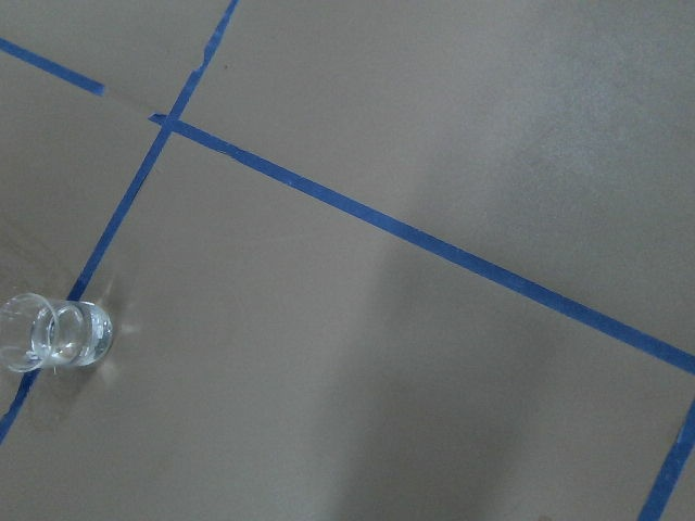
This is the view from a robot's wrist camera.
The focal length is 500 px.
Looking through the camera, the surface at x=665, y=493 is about 11.0 inches away.
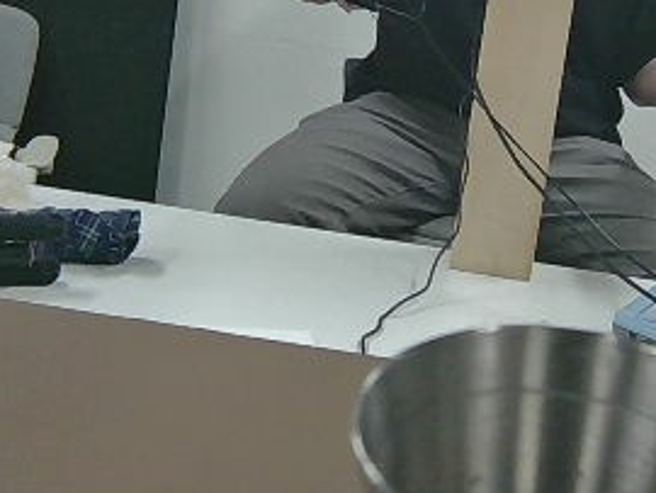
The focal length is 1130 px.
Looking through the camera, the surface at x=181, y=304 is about 41.5 inches away.
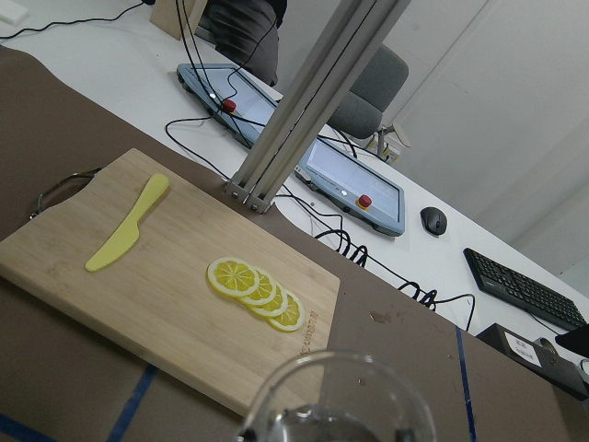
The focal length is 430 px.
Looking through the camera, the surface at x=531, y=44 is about 84.2 inches away.
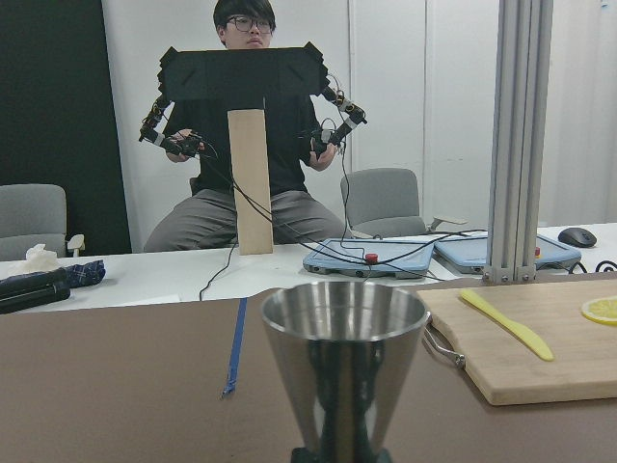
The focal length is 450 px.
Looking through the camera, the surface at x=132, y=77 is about 90.2 inches away.
